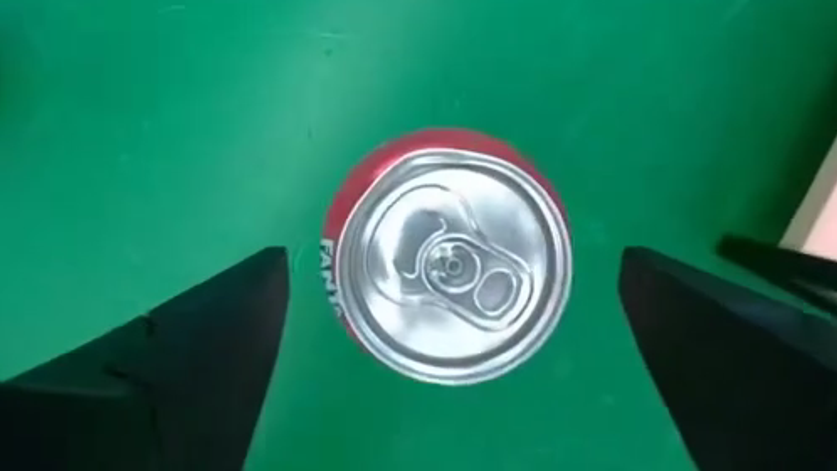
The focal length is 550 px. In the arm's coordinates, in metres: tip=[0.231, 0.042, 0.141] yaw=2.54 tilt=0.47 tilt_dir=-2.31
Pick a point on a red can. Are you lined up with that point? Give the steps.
Red can: pixel (447, 264)
Going straight down, the gripper lands at: (452, 270)
Gap right in the picture ≈ -0.001 m
Gap up in the picture ≈ 0.002 m
Picture right, in the arm's axes = (cos(yaw), sin(yaw)) = (cos(2.54), sin(2.54)) = (-0.824, 0.566)
Picture up, in the arm's axes = (-sin(yaw), cos(yaw)) = (-0.566, -0.824)
Move = gap right × picture right + gap up × picture up = -0.001 × (-0.824, 0.566) + 0.002 × (-0.566, -0.824) = (0.000, -0.002) m
Goal = tip + move = (0.231, 0.042) + (0.000, -0.002) = (0.231, 0.040) m
Length of the move = √(0.000² + (-0.002)²) = 0.002 m
Lined up (within 0.02 m)? 0.002 < 0.02, so yes
